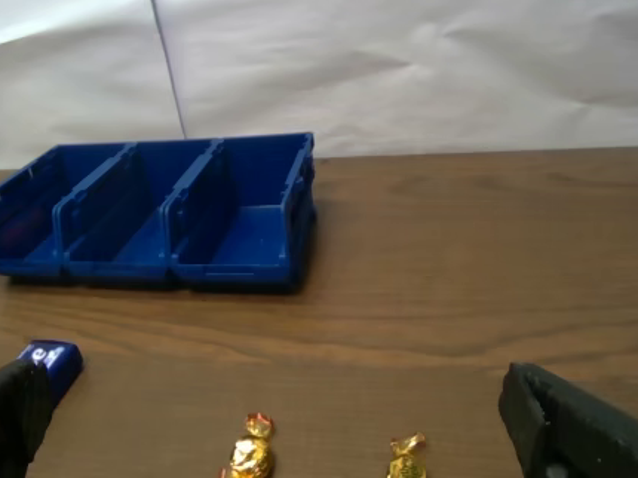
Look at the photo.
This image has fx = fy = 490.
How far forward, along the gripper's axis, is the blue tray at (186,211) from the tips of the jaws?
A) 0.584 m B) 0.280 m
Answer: B)
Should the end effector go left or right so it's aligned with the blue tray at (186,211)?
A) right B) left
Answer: B)
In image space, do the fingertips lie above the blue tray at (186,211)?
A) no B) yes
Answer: A)
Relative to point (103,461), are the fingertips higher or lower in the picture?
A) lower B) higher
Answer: B)
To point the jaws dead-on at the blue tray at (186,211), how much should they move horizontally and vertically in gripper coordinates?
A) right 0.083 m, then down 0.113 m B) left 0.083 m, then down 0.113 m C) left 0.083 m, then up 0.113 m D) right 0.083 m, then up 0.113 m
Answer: B)
